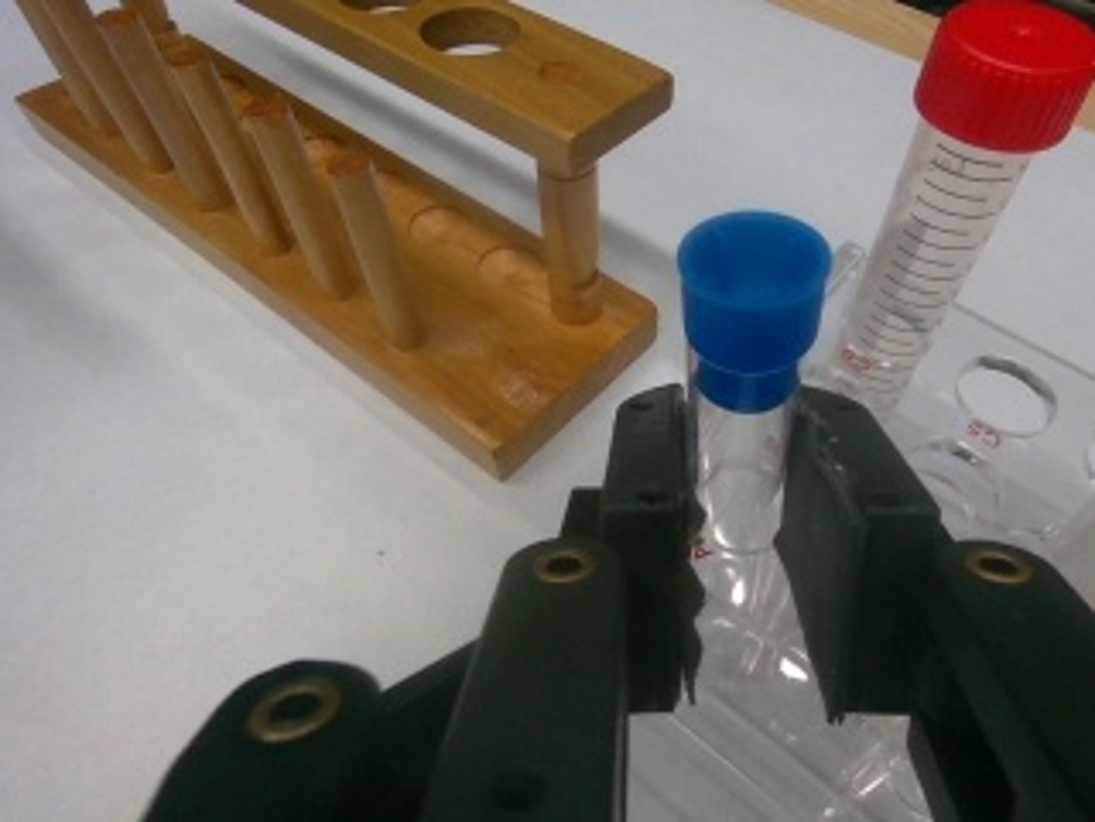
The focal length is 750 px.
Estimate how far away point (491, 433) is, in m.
0.186
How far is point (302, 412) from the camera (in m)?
0.205
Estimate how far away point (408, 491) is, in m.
0.192
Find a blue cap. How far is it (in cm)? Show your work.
Position in the image: (751, 251)
Edge pixels: (754, 214), (754, 409)
Size in the image = 409 - 214 = 195 px
True size ≈ 1.9 cm
Depth = focal length × true size / size in the image = 750 × 1.9 / 195 = 7.3 cm
